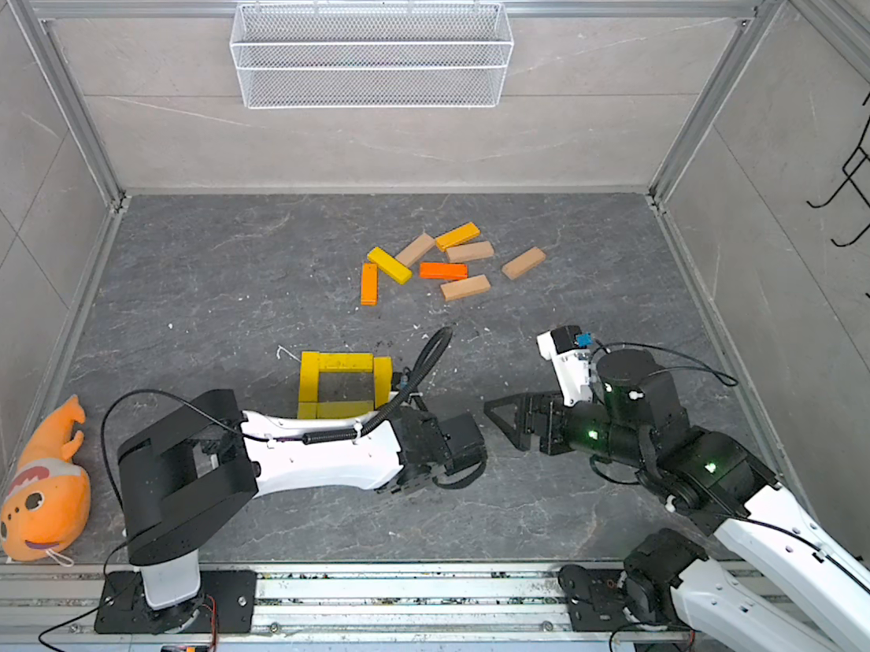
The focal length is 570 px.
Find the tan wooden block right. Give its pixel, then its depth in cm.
(516, 266), 109.9 cm
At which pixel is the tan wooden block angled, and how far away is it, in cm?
(415, 250), 112.6 cm
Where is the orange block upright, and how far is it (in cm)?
(369, 272), 108.4 cm
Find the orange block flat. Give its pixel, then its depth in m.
(426, 270), 1.097 m
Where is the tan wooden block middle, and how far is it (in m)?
(483, 250), 1.128 m
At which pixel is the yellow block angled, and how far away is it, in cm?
(386, 262), 110.3 cm
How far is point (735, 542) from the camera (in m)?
0.510
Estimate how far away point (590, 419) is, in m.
0.644
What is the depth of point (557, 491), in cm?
84.5
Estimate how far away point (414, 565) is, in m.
0.790
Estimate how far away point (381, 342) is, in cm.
100.5
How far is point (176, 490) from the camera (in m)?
0.467
